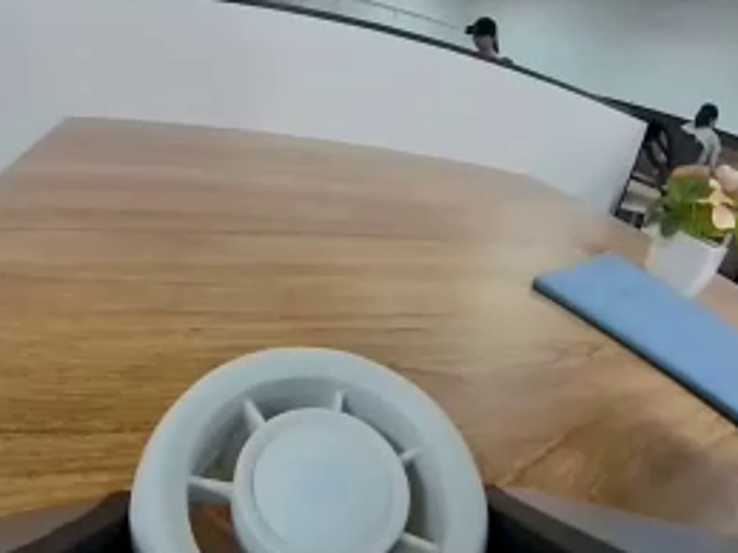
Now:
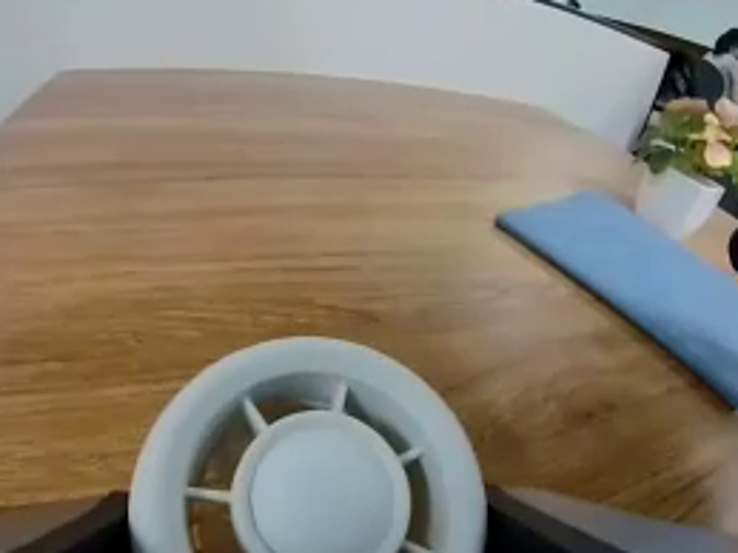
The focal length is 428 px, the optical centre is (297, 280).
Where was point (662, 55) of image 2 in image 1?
[641, 125]
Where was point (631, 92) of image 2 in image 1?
[612, 161]
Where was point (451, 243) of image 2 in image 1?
[498, 305]
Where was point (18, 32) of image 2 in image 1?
[24, 73]
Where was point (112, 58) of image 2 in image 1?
[117, 108]
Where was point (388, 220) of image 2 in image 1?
[434, 282]
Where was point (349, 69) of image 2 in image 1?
[350, 134]
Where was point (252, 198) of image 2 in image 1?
[294, 254]
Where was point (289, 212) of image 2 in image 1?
[336, 271]
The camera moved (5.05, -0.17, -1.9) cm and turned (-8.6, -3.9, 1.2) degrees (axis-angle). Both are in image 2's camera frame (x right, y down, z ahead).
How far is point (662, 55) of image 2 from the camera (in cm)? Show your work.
Match in image 1: (641, 125)
Lens distortion: too large to triangulate
Estimated depth ≈ 90.5 cm
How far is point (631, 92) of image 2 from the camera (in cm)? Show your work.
Match in image 1: (612, 161)
Lens distortion: too large to triangulate
Estimated depth ≈ 96.0 cm
